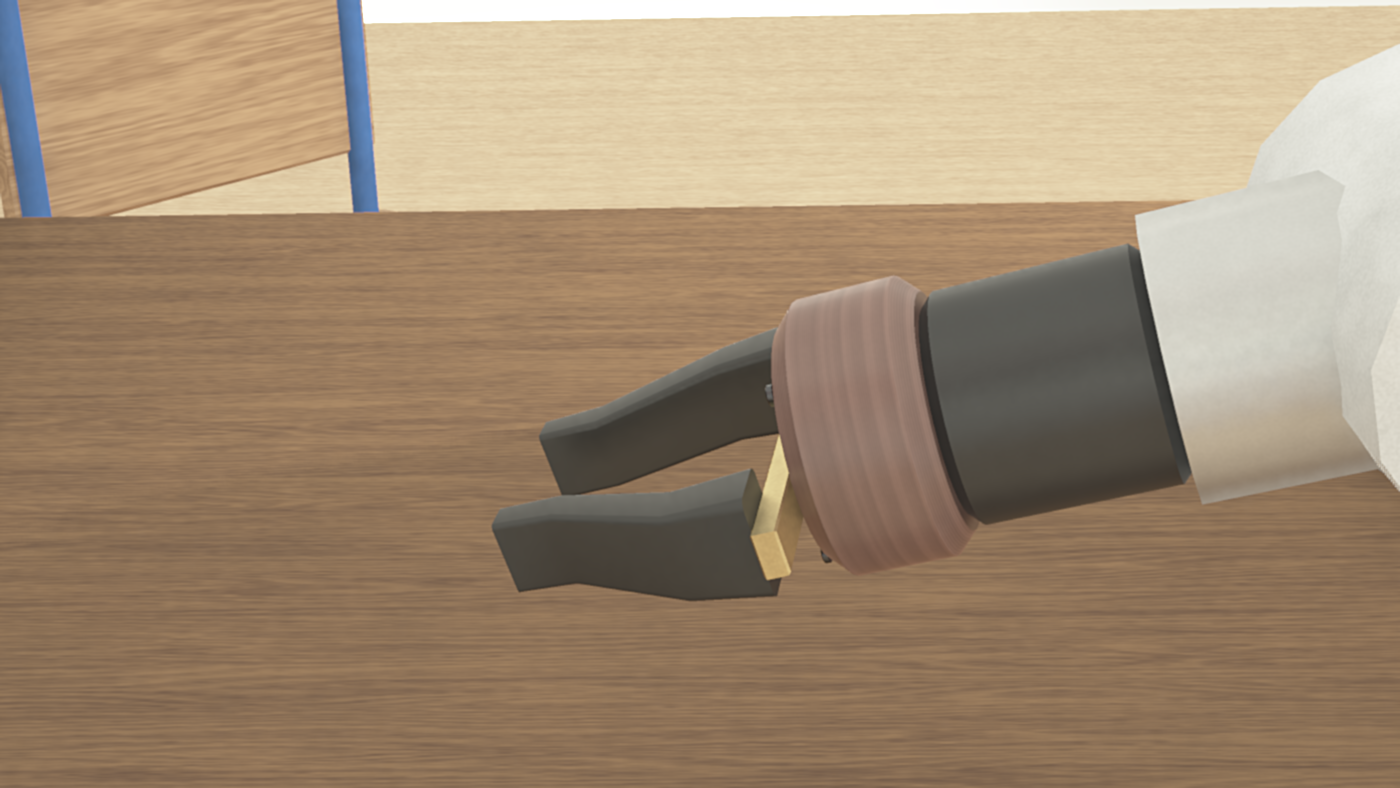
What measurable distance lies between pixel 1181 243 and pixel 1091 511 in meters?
0.468

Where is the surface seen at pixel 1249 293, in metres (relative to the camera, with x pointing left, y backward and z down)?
(-0.113, -0.382, -0.021)

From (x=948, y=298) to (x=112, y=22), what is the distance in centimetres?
148.3

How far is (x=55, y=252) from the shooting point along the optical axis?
1.237m

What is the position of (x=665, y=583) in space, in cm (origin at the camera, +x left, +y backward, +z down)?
(0.8, -41.2, 4.2)

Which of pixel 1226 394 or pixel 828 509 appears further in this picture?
pixel 828 509

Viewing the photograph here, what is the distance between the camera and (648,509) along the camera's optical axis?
0.410 meters

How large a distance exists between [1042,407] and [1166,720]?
32.6 cm

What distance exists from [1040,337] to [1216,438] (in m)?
0.042

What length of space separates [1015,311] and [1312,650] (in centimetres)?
38.6

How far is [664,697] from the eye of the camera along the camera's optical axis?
2.319 feet

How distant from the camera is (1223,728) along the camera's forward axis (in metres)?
0.680

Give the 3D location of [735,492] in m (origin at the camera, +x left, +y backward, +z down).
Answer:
(-0.008, -0.400, 0.021)

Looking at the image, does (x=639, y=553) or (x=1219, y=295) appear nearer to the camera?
(x=1219, y=295)

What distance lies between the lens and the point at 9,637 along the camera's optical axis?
0.759m

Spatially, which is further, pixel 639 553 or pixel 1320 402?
pixel 639 553

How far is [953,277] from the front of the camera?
45.43 inches

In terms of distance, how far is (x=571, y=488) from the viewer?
0.479 m

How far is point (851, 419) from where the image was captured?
0.404 m

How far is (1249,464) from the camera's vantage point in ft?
1.283

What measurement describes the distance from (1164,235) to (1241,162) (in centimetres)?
360.7
